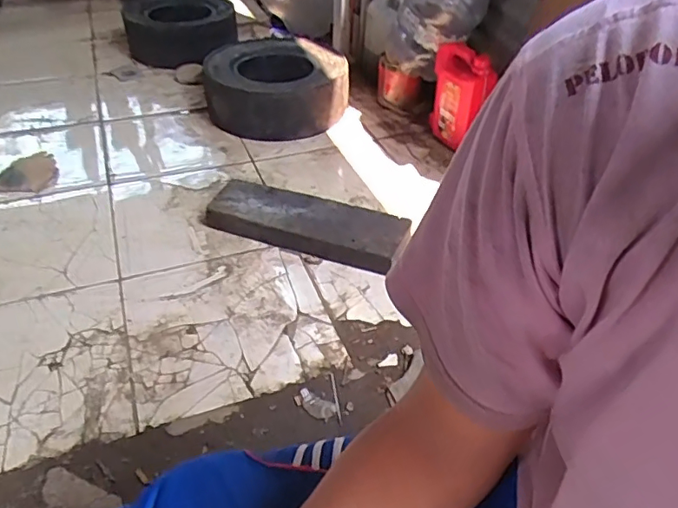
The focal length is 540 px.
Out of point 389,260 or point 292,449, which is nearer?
point 292,449

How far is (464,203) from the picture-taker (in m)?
0.309

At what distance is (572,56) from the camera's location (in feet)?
0.790

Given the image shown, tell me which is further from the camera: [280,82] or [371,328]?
[280,82]

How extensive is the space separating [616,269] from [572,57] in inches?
3.80

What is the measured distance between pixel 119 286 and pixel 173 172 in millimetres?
440

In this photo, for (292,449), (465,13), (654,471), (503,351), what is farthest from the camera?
(465,13)

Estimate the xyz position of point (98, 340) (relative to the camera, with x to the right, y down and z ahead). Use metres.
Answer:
(-0.472, 0.170, 1.057)

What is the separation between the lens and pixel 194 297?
1159 millimetres

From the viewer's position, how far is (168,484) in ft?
1.764

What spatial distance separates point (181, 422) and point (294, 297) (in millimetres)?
362

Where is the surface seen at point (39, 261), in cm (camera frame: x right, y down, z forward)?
(-66.5, 1.6, 119.5)

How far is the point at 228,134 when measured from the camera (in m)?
1.602

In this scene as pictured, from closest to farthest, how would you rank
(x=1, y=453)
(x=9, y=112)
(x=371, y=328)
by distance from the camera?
(x=1, y=453) → (x=371, y=328) → (x=9, y=112)

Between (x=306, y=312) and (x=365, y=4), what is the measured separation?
1205 mm

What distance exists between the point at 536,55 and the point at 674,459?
0.203 metres

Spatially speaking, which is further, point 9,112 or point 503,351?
point 9,112

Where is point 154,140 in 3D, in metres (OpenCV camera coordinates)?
(-0.595, -0.364, 1.731)

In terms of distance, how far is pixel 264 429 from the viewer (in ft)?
3.075

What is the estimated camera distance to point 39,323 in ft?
3.512

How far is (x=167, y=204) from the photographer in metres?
1.378

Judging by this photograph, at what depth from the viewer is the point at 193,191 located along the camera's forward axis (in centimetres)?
143.5

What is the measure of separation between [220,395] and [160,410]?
105 mm
